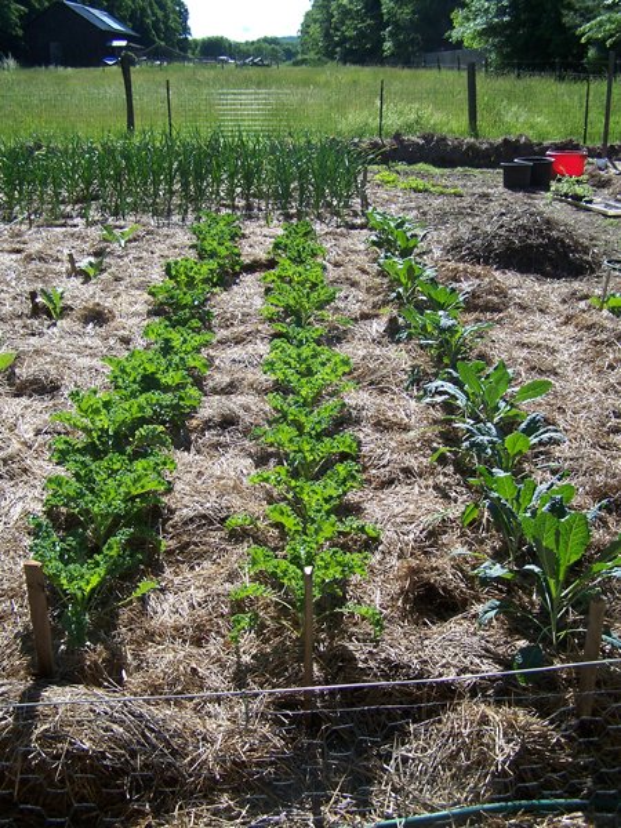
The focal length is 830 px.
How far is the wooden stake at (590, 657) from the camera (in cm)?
229.7
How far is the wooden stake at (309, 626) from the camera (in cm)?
233.4
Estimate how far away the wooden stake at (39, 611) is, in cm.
235.7
